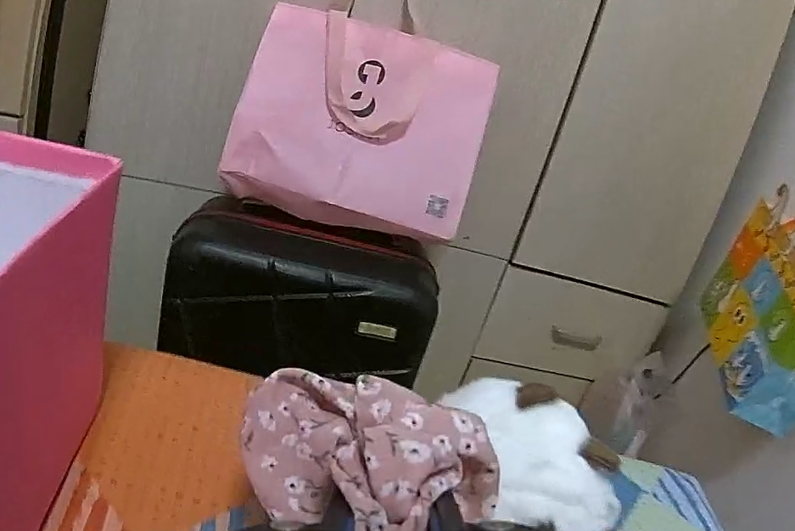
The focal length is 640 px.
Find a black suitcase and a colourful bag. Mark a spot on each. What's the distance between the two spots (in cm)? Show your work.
Black suitcase: at (293, 300), depth ≈ 77.2 cm
Colourful bag: at (786, 327), depth ≈ 66.0 cm
Offset across the image ≈ 59.9 cm
Depth offset = 77.2 − 66.0 = 11.2 cm
Straight-line distance = √(offset across the image² + depth offset²) = √(59.9² + 11.2²) = 60.9 cm
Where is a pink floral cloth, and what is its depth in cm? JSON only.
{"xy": [370, 459], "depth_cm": 14.4}
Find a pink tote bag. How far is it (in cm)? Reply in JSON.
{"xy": [358, 122], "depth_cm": 77.1}
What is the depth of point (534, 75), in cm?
86.6
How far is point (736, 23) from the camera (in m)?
0.824
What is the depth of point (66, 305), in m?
0.184
